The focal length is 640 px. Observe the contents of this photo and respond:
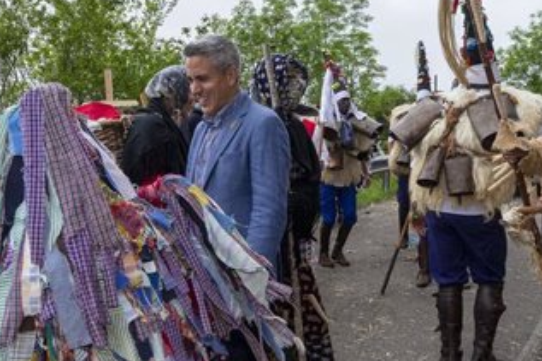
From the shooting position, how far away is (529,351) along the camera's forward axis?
478 cm

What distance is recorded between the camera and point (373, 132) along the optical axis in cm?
750

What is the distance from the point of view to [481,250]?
4.23 m

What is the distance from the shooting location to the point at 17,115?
1.94m

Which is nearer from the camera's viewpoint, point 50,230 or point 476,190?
point 50,230

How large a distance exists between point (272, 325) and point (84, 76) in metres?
12.1

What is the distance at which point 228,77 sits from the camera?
2872mm

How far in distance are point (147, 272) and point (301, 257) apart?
73.8 inches

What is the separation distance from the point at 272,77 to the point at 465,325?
2892 millimetres

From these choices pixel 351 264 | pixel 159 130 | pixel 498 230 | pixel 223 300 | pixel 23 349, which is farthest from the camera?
pixel 351 264

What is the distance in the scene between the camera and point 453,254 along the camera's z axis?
4.34m

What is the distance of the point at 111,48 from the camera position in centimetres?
1416

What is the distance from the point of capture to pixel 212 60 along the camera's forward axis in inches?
111

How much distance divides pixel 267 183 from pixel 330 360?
1.51 metres

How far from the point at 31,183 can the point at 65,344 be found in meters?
0.47

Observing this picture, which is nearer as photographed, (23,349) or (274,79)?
(23,349)

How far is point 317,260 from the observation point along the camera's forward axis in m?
7.80

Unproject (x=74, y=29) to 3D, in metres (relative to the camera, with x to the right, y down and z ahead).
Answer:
(-4.27, -3.26, 13.97)

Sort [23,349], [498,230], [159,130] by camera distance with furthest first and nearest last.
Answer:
[498,230]
[159,130]
[23,349]

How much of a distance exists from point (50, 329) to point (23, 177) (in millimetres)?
452

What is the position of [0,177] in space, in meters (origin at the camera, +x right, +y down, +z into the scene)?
(-0.81, -0.01, 1.92)

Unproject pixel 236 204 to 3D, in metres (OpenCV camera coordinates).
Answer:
(-0.15, 0.11, 2.88)

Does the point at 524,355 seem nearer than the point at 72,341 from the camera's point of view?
No
